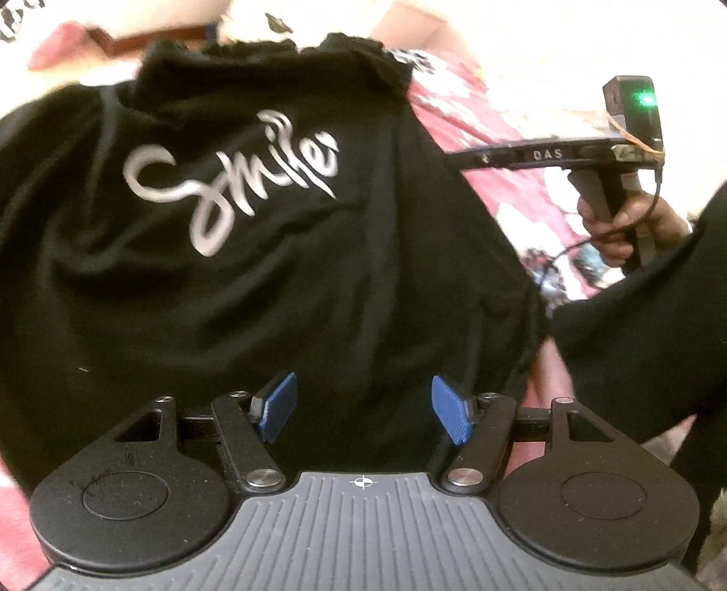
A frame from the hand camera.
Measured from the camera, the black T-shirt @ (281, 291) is 177 mm away.
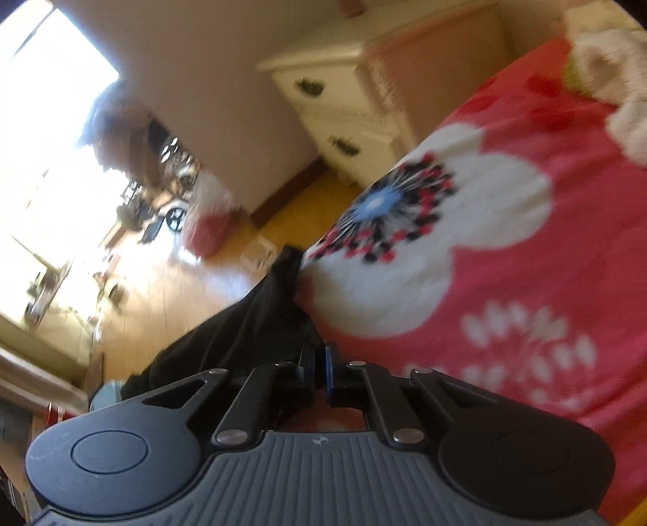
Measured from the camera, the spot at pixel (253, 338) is 184 mm away.
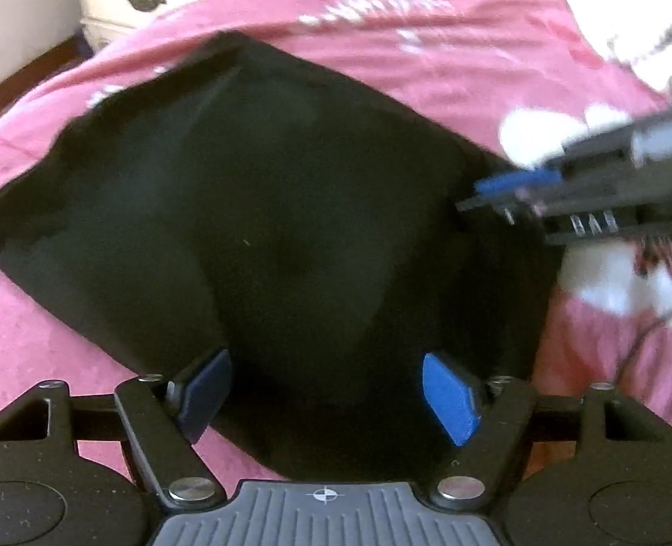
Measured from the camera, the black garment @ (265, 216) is 207 mm away.
